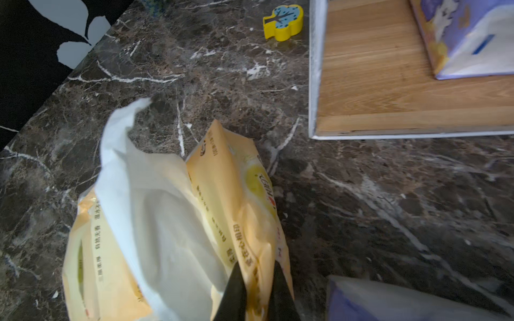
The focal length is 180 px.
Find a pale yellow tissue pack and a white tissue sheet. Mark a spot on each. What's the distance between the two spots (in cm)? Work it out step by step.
Pale yellow tissue pack: at (231, 182), depth ≈ 9.9 cm
White tissue sheet: at (184, 269), depth ≈ 9.3 cm
Gap across the image ≈ 4.7 cm
Depth gap = 9.9 - 9.3 = 0.6 cm
Total distance = √(gap across the image² + depth gap²) = √(4.7² + 0.6²) = 4.7 cm
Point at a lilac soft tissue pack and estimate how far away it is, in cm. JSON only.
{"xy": [466, 29], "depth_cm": 12.8}
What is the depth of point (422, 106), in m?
0.160
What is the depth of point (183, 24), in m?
0.332
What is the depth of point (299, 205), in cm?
16.9
